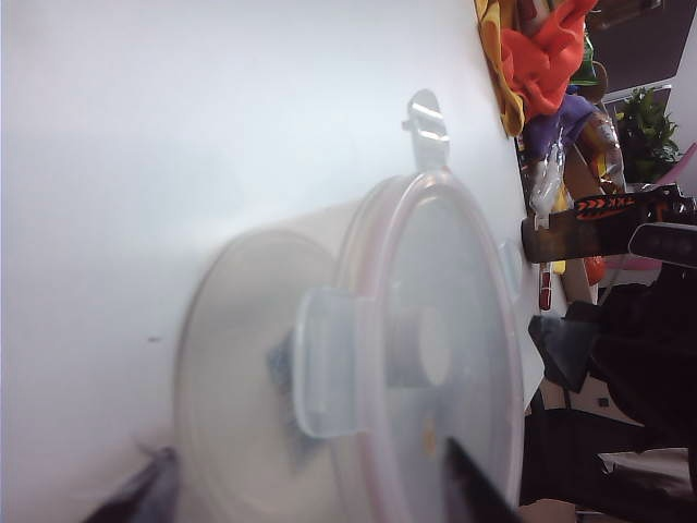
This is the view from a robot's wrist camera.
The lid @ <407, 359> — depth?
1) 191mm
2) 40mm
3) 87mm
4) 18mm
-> 1) 191mm
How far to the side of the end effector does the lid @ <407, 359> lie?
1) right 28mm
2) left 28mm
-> 1) right 28mm
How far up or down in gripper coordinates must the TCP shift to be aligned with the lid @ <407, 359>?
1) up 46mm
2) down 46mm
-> 2) down 46mm
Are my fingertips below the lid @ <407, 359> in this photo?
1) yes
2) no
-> 1) yes
